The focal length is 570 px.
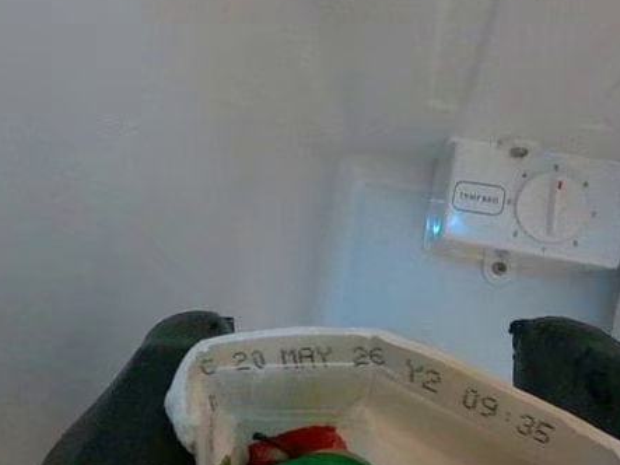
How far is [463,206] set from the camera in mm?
264

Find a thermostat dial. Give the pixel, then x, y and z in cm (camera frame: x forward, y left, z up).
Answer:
(543,205), at (26.0, -10.8, 1.2)

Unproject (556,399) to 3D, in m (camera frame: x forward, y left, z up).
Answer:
(0.079, -0.035, -0.024)

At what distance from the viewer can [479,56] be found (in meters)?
0.190

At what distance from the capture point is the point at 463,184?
0.264 m

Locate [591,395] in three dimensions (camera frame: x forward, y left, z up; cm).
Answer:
(7.1, -3.6, -2.1)

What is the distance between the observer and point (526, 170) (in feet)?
0.855

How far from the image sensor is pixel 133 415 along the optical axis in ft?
0.204

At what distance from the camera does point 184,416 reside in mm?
61

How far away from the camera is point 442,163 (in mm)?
281

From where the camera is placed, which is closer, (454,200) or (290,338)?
(290,338)

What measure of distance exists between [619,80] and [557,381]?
0.473 feet

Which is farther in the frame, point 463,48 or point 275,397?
point 463,48

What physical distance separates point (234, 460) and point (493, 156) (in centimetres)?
22.5

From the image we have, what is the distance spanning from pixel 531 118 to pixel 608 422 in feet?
0.617

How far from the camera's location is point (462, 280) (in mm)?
299

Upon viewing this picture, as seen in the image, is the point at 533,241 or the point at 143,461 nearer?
the point at 143,461

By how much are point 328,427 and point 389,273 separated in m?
0.240
